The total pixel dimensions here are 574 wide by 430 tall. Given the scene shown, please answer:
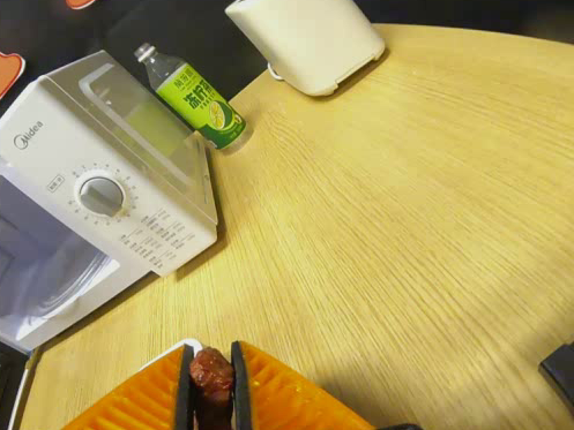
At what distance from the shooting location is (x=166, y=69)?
0.413 metres

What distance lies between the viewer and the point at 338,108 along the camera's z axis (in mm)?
411

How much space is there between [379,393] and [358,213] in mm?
153

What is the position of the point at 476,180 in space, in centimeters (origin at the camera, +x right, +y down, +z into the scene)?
(13.1, -2.3, 22.8)

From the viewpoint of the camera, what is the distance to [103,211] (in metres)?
0.298

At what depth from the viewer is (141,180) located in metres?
0.298

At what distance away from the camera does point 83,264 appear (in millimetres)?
424

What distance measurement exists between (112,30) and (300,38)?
450 mm

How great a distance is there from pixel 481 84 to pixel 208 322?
1.097 feet

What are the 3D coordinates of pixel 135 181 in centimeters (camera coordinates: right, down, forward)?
(-12.9, -3.2, 29.6)

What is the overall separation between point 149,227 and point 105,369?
0.186 meters

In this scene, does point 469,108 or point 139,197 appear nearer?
point 469,108

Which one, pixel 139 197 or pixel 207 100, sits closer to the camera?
pixel 139 197

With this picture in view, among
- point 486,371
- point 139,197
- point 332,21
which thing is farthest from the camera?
point 332,21

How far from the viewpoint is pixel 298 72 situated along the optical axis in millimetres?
404

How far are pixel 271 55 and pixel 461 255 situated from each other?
357 millimetres

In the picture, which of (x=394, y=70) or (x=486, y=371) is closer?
(x=486, y=371)

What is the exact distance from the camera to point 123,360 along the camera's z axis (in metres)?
0.321

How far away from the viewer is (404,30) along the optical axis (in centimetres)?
43.7

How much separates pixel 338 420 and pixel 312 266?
18.4cm

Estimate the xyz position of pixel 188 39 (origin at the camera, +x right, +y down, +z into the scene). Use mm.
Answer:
(-181, -395, 634)

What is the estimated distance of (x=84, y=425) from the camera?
0.250ft

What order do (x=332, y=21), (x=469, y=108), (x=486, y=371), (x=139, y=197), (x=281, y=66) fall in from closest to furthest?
(x=486, y=371)
(x=469, y=108)
(x=139, y=197)
(x=332, y=21)
(x=281, y=66)
